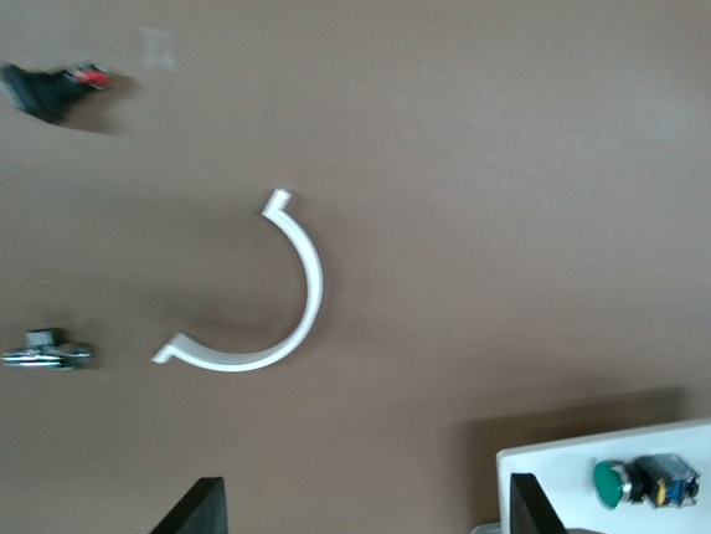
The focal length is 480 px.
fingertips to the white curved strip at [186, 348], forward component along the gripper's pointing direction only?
Around 27.5 centimeters.

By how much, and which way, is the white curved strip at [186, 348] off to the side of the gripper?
18.7 centimeters left.

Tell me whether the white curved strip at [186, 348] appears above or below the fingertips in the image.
Above.

